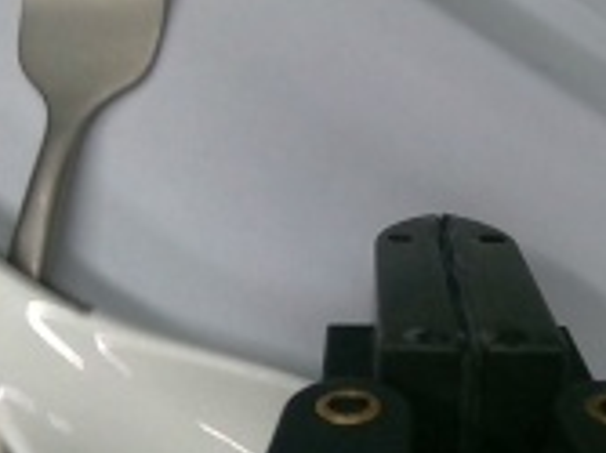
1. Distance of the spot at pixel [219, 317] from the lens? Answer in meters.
That's 0.117 m.
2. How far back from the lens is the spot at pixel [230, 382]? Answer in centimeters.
9.3 cm, roughly.
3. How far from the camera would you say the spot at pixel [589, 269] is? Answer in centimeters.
Roughly 11.7 cm.
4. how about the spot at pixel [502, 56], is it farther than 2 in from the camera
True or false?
true
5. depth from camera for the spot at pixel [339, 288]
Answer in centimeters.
That's 11.8 cm.
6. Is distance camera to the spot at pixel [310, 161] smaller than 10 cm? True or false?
false
